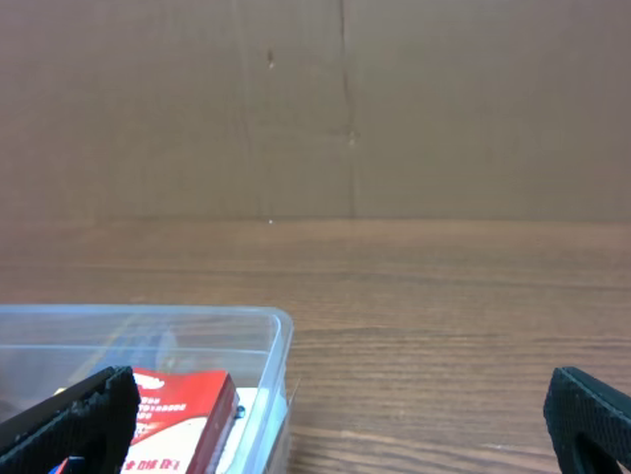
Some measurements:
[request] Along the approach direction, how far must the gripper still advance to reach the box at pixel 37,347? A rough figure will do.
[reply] 18 cm
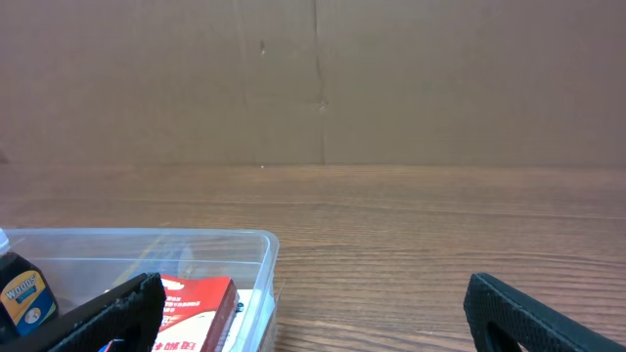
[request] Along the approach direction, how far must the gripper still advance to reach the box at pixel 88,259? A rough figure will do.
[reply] 18 cm
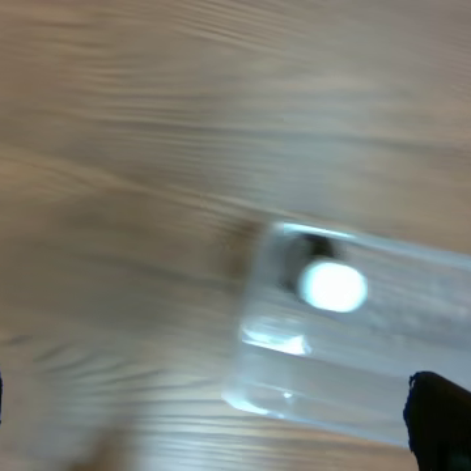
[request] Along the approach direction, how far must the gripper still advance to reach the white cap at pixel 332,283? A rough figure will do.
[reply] 14 cm
